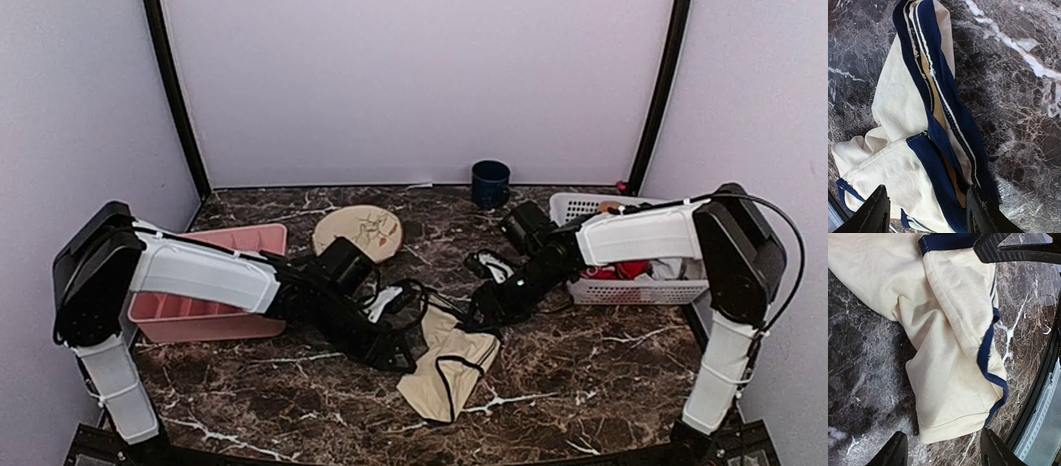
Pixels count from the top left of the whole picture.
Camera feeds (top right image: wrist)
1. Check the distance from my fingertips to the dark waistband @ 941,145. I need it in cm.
I estimate 3.6cm.
